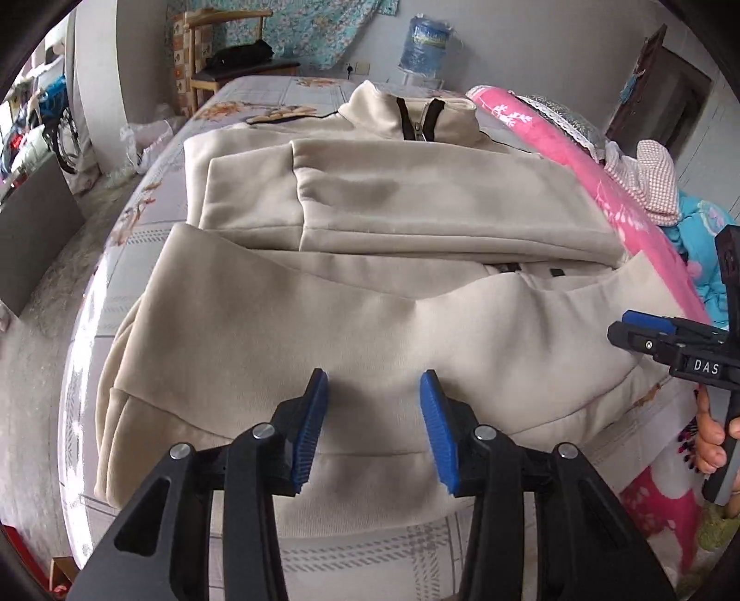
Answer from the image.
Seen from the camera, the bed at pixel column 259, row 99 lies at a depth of 333 millimeters.
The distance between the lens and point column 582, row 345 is 148 millimeters.
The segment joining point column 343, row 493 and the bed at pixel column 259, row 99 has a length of 500 millimeters.
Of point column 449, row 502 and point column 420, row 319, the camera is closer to point column 449, row 502.
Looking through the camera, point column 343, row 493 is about 98 millimeters away.
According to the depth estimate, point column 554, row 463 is 58 millimeters from the camera.
